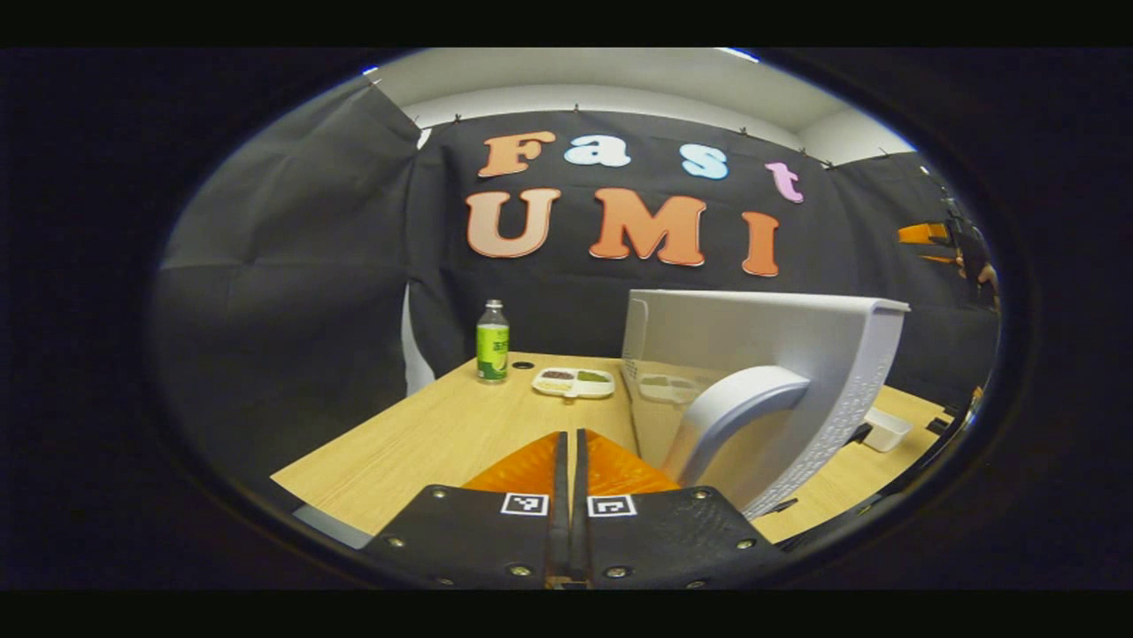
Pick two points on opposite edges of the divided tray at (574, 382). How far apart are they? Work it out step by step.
Physical size ≈ 17.8 cm
Opposite edges: (532, 381), (615, 384)
Size in the image = √((615 - 532)² + (384 - 381)²) = 83 px
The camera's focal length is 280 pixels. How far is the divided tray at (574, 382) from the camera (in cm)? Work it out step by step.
Distance from the camera = focal length × physical size / size in the image = 280 × 17.8 / 83 = 60.0 cm
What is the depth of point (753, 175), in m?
0.775
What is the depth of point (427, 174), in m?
0.873
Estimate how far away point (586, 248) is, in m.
0.872
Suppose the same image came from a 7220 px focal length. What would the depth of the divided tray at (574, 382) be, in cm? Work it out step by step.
Distance from the camera = focal length × physical size / size in the image = 7220 × 17.8 / 83 = 1548.4 cm
